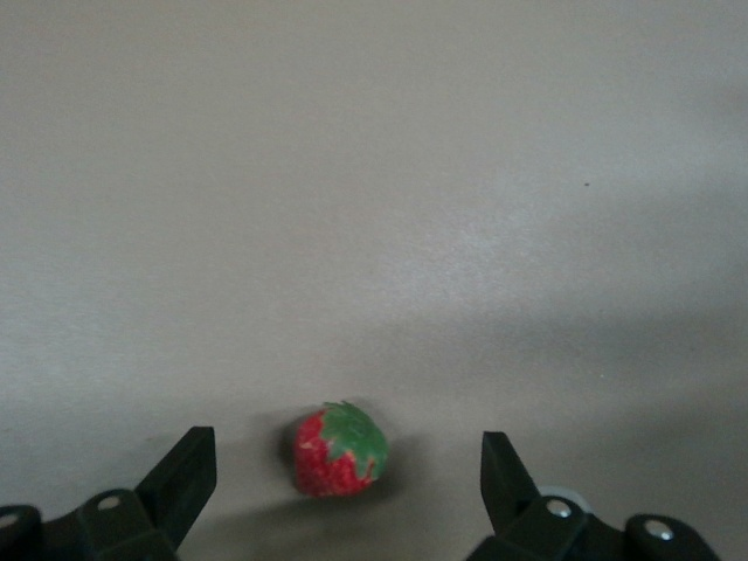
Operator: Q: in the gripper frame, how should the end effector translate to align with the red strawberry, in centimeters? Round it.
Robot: Left 0 cm / up 1 cm
